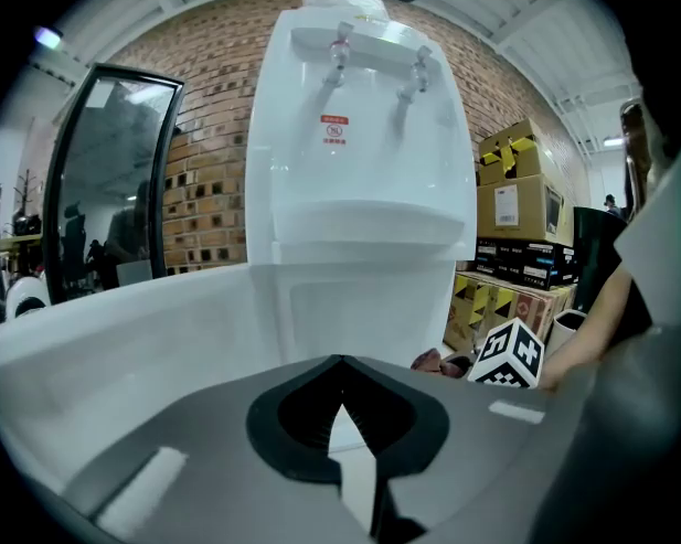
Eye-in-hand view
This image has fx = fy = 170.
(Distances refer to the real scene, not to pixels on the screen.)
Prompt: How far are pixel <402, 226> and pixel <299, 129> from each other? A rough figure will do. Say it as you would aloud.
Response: Sixteen centimetres.

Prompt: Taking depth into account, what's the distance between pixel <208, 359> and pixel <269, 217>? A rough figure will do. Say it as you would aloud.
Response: Sixteen centimetres.

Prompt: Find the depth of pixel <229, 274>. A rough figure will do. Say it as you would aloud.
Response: Fourteen centimetres.

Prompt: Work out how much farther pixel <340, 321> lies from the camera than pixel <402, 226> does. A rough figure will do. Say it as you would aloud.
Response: Seven centimetres.

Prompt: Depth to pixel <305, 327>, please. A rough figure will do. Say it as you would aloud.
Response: Twenty-one centimetres.

